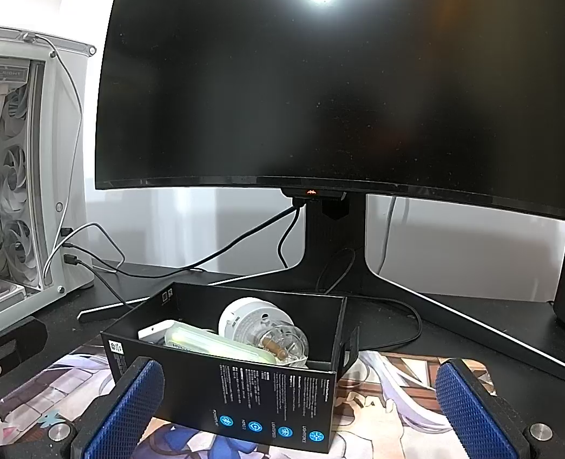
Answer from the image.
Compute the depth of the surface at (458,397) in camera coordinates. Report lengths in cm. 8.1
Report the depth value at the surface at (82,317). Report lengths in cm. 37.8
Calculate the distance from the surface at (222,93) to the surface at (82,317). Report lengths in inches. 13.1
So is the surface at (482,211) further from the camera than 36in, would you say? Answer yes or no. no
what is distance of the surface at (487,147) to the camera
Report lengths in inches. 10.4
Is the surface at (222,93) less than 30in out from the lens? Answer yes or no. yes
